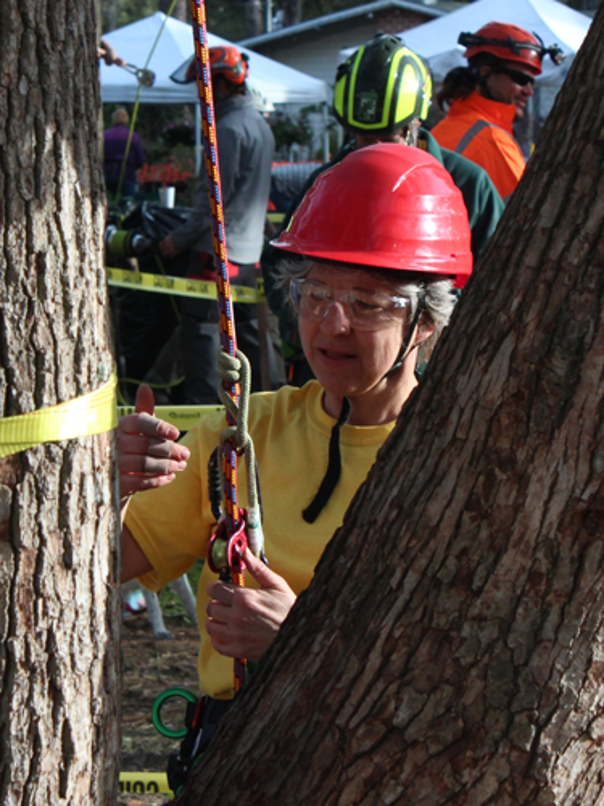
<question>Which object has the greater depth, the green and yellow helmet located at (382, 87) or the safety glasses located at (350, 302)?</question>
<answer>The green and yellow helmet.</answer>
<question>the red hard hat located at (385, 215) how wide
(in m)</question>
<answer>0.253 meters.</answer>
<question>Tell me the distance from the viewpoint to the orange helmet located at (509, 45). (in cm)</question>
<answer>358.2 centimeters.</answer>
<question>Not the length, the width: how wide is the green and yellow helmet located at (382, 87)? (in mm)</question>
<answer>209 millimeters.</answer>
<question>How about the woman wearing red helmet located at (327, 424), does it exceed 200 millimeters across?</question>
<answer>Yes.</answer>
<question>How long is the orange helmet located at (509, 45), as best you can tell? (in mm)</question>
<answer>263 millimeters.</answer>
